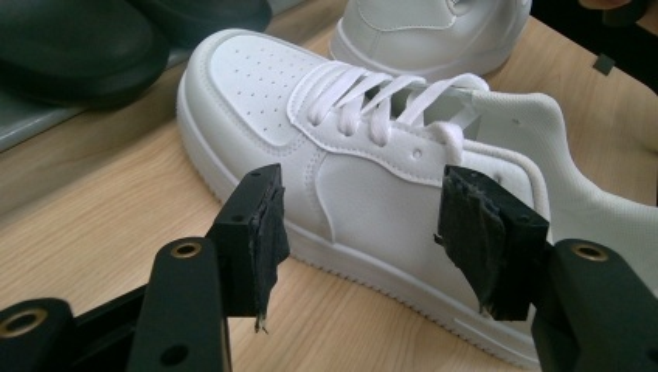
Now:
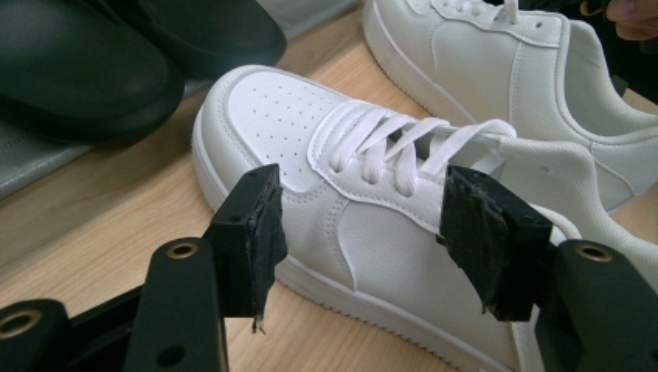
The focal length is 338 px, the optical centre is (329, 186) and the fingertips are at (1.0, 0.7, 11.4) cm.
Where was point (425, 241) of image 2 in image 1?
[400, 190]
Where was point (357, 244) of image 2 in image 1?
[335, 194]
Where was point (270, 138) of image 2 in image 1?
[251, 96]
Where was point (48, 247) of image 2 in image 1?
[36, 203]
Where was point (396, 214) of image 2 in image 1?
[371, 164]
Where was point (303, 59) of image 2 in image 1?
[291, 32]
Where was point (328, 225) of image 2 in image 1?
[306, 177]
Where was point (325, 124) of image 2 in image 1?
[304, 83]
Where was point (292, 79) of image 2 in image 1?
[274, 43]
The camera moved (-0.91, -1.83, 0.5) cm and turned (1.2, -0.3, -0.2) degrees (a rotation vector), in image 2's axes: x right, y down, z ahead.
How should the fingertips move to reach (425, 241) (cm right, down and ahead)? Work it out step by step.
Match in image 1: (400, 190)
Lens distortion: small
Without the rotation = (400, 190) rotated by (-1.2, 0.3, 0.2) degrees = (402, 197)
Shift in y = 197 - 241 = -44 px
Pixels from centre = 197 - 186 = 11 px
Depth = (focal length * move down - pixels from centre * move ahead) / shift = (338 * (-1.83) - 11 * 0.5) / (-44) = (-618.54 - 5.5) / (-44) = -624.04 / (-44) = 14.2 cm
Right of the camera = (x - centre x) * depth / focal length = (425 - 329) * 14.2 / 338 = 4.0 cm
Down from the camera = (y - centre y) * depth / focal length = (241 - 186) * 14.2 / 338 = 2.3 cm
Offset = (right, down, depth) - fingertips = (4.0, 2.3, 14.2) - (1.0, 0.7, 11.4) = (3.0, 1.6, 2.8) cm
If I closed now, would that point be between the fingertips? no
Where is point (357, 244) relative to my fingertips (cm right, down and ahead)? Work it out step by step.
Match in image 1: (335, 194)
Lens distortion: small
Without the rotation = (335, 194) rotated by (-1.2, 0.3, 0.2) degrees = (337, 201)
Shift in y = 201 - 244 = -43 px
Pixels from centre = 201 - 186 = 15 px
Depth = (focal length * move down - pixels from centre * move ahead) / shift = (338 * (-1.83) - 15 * 0.5) / (-43) = (-618.54 - 7.5) / (-43) = -626.04 / (-43) = 14.6 cm
Right of the camera = (x - centre x) * depth / focal length = (357 - 329) * 14.6 / 338 = 1.2 cm
Down from the camera = (y - centre y) * depth / focal length = (244 - 186) * 14.6 / 338 = 2.5 cm
Offset = (right, down, depth) - fingertips = (1.2, 2.5, 14.6) - (1.0, 0.7, 11.4) = (0.2, 1.8, 3.2) cm
If I closed now, would that point be between the fingertips? no
